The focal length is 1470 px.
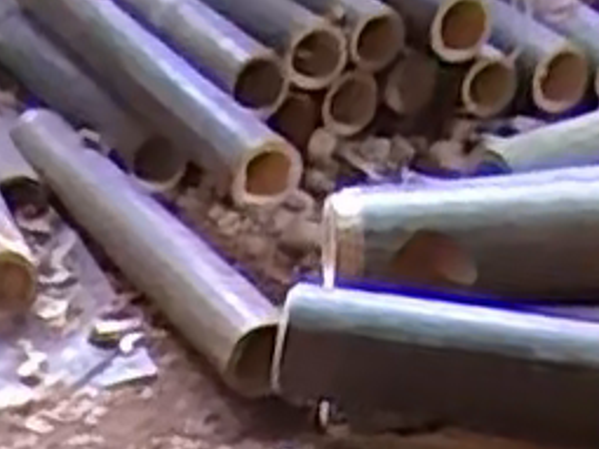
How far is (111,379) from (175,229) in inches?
5.77

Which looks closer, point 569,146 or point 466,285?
point 466,285

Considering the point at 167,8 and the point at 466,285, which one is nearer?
the point at 466,285

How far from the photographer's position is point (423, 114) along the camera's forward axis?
1.368 meters

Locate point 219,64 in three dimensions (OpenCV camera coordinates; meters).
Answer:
(-0.068, -0.137, 1.273)

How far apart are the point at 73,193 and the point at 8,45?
0.894 feet

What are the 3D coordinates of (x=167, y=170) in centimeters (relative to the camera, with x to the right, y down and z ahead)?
(-11.0, -4.5, 123.5)

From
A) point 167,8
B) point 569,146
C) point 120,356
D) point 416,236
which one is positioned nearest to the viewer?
point 416,236

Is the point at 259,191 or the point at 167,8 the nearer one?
the point at 259,191

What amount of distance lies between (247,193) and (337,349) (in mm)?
302

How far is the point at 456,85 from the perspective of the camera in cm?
134.3

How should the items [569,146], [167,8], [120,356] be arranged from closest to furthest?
[120,356] → [569,146] → [167,8]

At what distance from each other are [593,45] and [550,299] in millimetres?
544

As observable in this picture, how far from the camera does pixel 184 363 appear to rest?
3.355 ft

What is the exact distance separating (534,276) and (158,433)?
0.871ft

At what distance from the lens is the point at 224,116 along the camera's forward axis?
3.728ft

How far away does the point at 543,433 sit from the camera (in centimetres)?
87.7

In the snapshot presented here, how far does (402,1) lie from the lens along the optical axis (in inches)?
52.02

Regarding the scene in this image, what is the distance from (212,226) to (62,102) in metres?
0.244

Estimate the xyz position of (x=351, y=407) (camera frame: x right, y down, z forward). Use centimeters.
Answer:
(3.2, 11.5, 91.5)

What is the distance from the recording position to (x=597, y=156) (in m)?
1.136

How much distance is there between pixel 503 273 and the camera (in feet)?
3.036

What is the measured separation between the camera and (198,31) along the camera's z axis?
1.282 m
